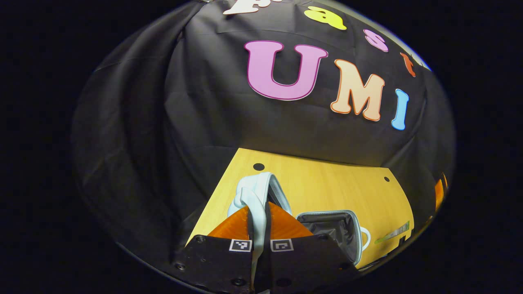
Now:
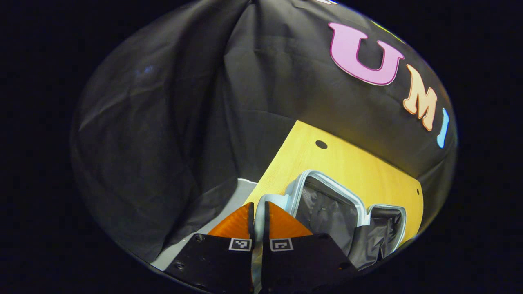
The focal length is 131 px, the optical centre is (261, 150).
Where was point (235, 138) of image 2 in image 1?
[194, 171]
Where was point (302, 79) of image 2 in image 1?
[228, 114]
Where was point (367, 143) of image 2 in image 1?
[309, 153]
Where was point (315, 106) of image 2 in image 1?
[247, 134]
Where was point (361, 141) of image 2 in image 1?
[301, 152]
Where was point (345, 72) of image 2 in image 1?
[264, 96]
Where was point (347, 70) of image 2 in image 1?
[264, 94]
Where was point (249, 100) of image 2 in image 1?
[194, 139]
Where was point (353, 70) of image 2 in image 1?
[270, 92]
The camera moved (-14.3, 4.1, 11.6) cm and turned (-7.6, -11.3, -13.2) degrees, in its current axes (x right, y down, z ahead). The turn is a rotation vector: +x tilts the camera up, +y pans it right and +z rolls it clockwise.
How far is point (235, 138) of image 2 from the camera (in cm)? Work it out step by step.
In image 1: (194, 171)
Lens distortion: too large to triangulate
Depth by eye: about 73.5 cm
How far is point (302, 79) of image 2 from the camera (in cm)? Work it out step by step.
In image 1: (228, 114)
Lens distortion: too large to triangulate
Depth by eye: about 42.5 cm
